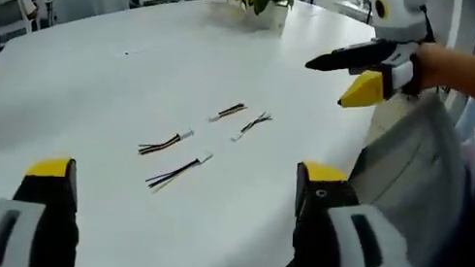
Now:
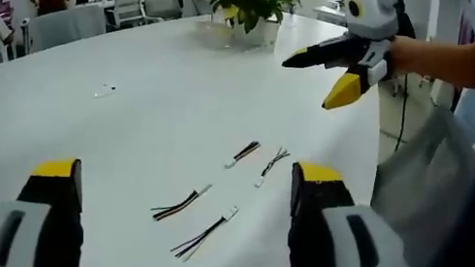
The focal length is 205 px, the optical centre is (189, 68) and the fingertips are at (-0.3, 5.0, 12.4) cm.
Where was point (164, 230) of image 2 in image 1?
[144, 163]
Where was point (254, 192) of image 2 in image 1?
[230, 144]
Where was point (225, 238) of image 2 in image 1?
[196, 177]
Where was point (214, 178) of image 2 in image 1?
[196, 127]
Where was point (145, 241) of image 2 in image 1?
[127, 170]
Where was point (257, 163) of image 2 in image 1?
[239, 121]
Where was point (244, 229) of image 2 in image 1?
[215, 172]
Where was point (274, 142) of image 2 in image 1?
[259, 107]
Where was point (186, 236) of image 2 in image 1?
[161, 170]
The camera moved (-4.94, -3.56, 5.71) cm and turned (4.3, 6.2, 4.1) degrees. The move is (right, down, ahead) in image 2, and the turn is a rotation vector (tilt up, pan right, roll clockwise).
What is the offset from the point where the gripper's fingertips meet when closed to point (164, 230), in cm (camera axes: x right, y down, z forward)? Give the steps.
Match in image 1: (144, 163)
Lens distortion: too large to triangulate
Depth ≈ 18.7 cm
Right of the camera ≈ -3.0 cm
Down from the camera ≈ 19.3 cm
Offset = (right, down, depth) − fingertips = (-3.0, 19.3, 18.7) − (-0.3, 5.0, 12.4) = (-2.7, 14.3, 6.3) cm
Between the fingers? no
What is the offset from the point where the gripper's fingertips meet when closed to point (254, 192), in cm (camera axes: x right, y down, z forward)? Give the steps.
Match in image 1: (230, 144)
Lens distortion: too large to triangulate
Depth ≈ 23.5 cm
Right of the camera ≈ 9.0 cm
Down from the camera ≈ 17.1 cm
Offset = (right, down, depth) − fingertips = (9.0, 17.1, 23.5) − (-0.3, 5.0, 12.4) = (9.3, 12.1, 11.1) cm
Between the fingers? no
